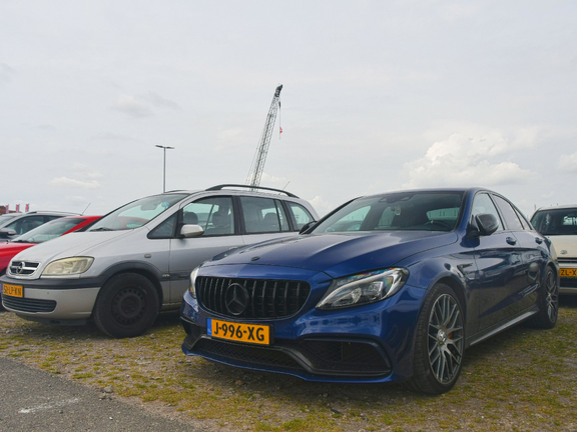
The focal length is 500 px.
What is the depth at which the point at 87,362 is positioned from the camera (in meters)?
4.33

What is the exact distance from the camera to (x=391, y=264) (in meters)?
3.18

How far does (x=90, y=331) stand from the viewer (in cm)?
568

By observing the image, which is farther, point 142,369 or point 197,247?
point 197,247

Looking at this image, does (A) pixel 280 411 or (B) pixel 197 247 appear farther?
(B) pixel 197 247

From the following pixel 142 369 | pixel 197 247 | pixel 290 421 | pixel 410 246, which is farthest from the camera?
pixel 197 247

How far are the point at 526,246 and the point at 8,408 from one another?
4689 mm

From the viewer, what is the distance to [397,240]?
3627mm

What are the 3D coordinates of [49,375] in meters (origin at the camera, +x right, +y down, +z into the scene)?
(-1.88, 1.26, 3.92)

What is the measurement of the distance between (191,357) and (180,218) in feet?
6.53

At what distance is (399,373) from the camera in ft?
9.88

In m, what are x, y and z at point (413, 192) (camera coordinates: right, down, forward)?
(1.21, -0.23, 4.83)

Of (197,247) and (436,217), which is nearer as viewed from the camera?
(436,217)

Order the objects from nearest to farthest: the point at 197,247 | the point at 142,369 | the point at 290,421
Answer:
the point at 290,421 → the point at 142,369 → the point at 197,247

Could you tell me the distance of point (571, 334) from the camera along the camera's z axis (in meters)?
5.23

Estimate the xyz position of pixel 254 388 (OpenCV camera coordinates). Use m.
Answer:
(-0.24, 1.23, 3.53)

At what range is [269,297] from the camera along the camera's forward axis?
324 cm

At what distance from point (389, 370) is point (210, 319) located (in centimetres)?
128

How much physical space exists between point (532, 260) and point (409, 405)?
2670 millimetres

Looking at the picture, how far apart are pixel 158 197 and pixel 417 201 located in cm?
341

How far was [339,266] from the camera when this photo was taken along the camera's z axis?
319 centimetres

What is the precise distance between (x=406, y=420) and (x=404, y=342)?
0.45 meters

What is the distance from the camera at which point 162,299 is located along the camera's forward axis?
5.53 m
